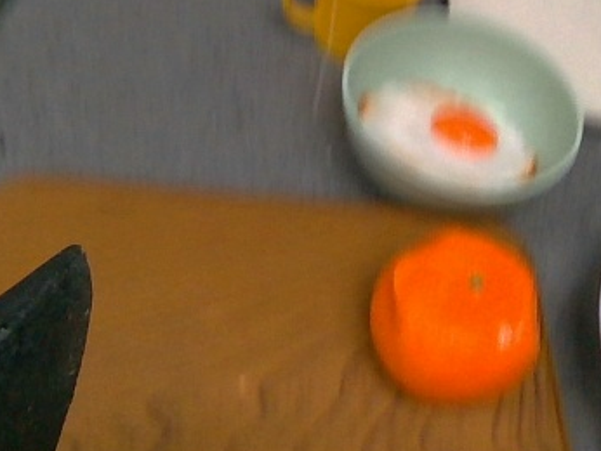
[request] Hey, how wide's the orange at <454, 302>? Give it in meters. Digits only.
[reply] 0.069
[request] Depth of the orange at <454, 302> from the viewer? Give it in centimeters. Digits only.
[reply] 28.1
